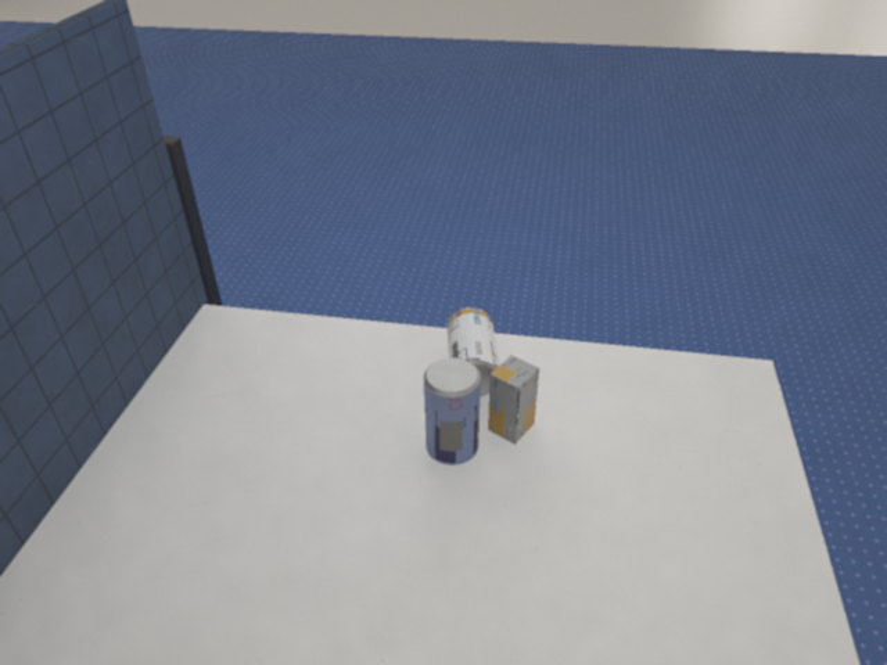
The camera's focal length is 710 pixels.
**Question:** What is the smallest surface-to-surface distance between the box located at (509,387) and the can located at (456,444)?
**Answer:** Around 21 mm.

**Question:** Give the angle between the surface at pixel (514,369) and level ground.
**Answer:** Around 0°.

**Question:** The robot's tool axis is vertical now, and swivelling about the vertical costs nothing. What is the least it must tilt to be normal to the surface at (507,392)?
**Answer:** Around 89°.

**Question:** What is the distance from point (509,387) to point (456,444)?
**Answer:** Around 91 mm.

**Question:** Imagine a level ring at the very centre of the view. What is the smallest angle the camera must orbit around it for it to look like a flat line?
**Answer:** Around 38°.

